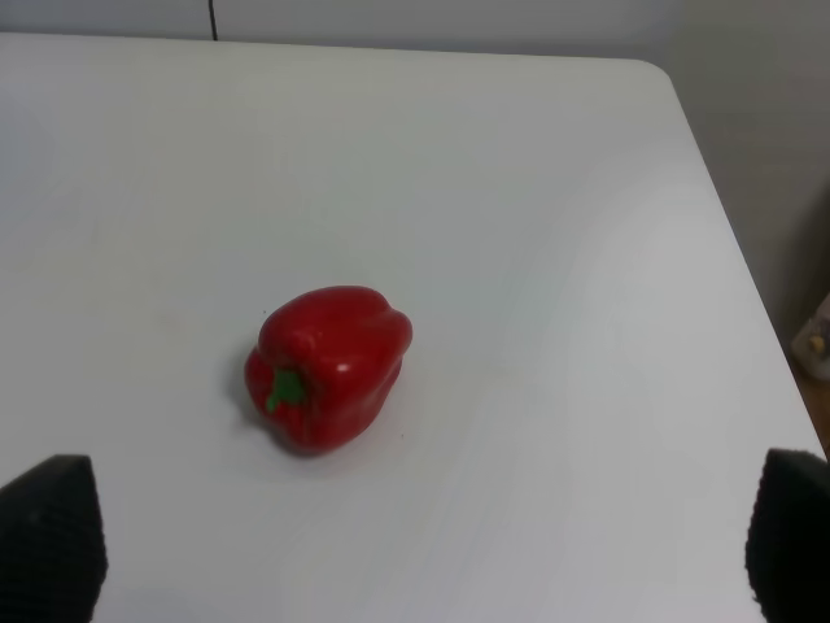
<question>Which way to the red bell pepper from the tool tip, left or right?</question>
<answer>left</answer>
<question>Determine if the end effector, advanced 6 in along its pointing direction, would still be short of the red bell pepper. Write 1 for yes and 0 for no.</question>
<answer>1</answer>
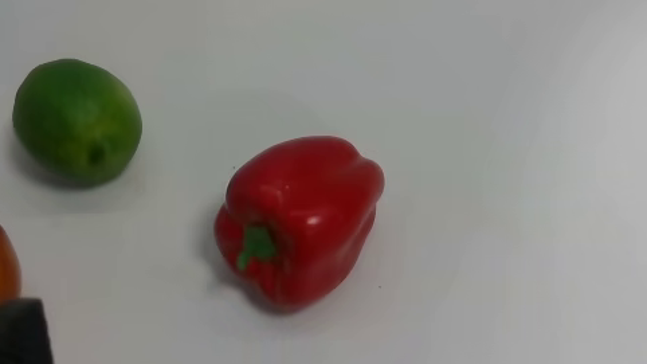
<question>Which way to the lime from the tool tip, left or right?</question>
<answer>left</answer>
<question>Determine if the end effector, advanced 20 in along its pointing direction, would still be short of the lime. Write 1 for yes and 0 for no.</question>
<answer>0</answer>
